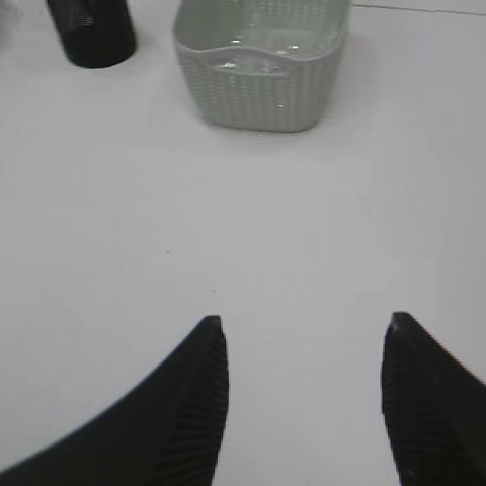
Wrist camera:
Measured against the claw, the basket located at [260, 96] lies left.
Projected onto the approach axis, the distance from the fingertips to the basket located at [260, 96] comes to 14 in.
